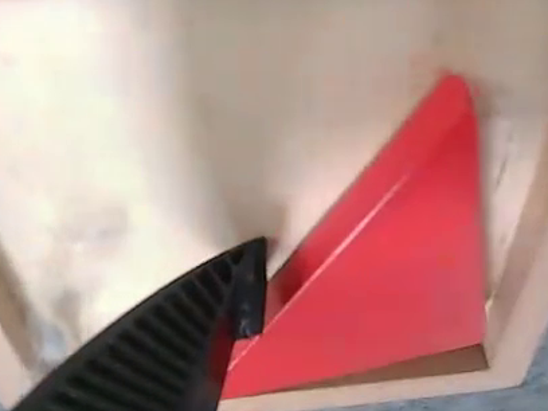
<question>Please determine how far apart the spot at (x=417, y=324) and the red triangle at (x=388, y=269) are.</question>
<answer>Roughly 24 mm in a straight line.</answer>
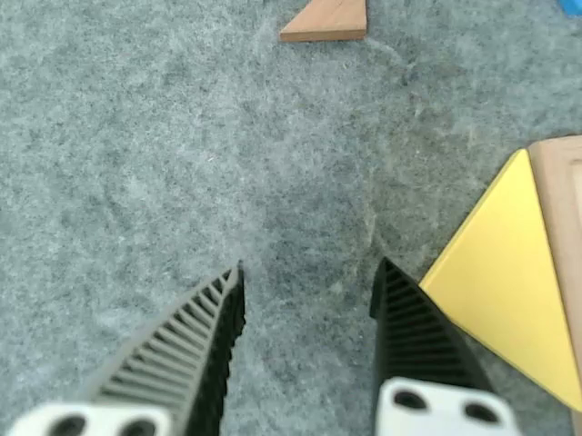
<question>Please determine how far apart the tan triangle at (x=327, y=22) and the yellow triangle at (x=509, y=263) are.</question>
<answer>Roughly 108 mm in a straight line.</answer>
